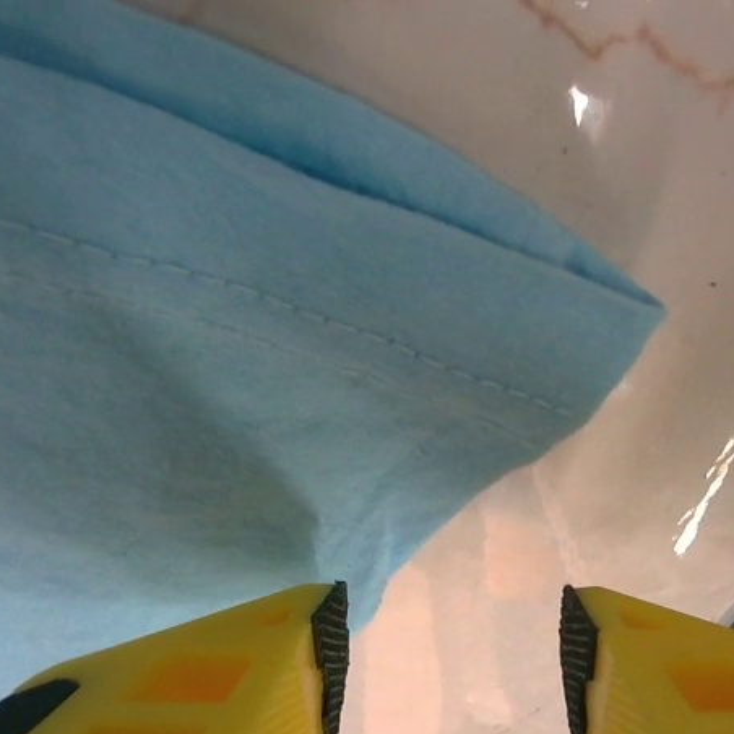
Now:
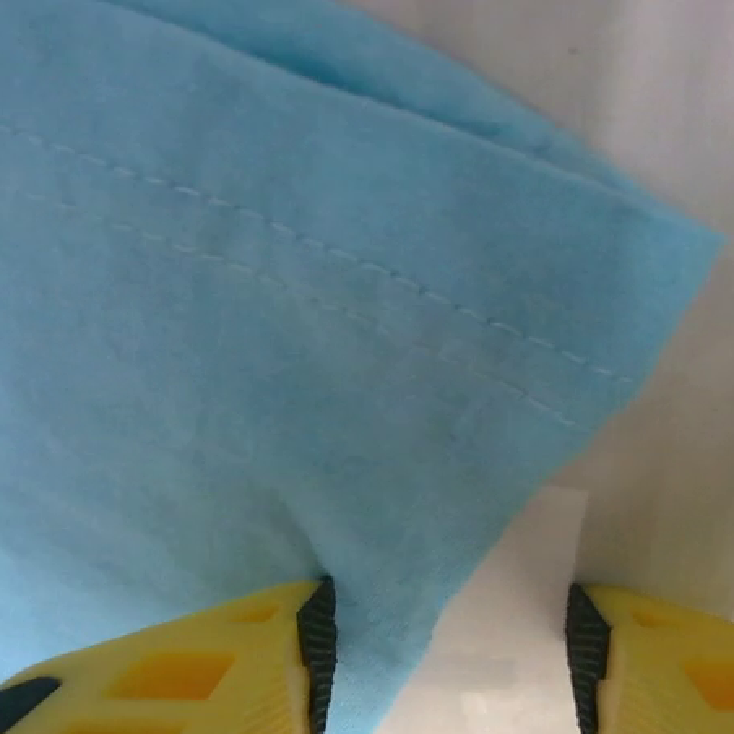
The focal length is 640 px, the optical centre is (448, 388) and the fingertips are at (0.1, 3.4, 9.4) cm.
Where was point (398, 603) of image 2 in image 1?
[357, 573]
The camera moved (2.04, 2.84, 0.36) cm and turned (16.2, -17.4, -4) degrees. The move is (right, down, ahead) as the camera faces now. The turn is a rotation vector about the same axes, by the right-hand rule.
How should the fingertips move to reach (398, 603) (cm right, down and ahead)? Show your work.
Same point in image 1: (357, 573)
Lens distortion: small
Corrected for the turn = (357, 573) rotated by (-16.2, 17.4, 4) degrees = (534, 793)
Shift in y = 793 − 603 = 190 px
Pixels from centre = 793 − 388 = 405 px
Depth = (focal length × move down − pixels from centre × move ahead) / shift = (640 × 2.84 − 405 × 0.36) / 190 = (1817.6 − 145.8) / 190 = 1671.8 / 190 = 8.8 cm
Right of the camera = (x − centre x) × depth / focal length = (398 − 448) × 8.8 / 640 = -0.7 cm
Down from the camera = (y − centre y) × depth / focal length = (603 − 388) × 8.8 / 640 = 3.0 cm
From the fingertips = (right, down, depth) − fingertips = (-0.7, 3.0, 8.8) − (0.1, 3.4, 9.4) = (-0.8, -0.4, -0.6) cm
Between the fingers? yes
